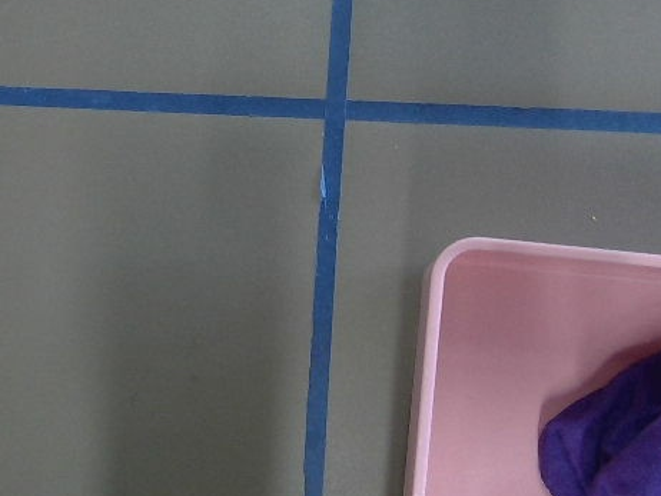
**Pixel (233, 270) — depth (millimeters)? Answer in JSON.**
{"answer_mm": 332}

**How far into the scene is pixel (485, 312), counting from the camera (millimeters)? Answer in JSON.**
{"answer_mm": 327}

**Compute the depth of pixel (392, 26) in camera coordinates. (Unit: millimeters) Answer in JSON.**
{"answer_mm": 327}

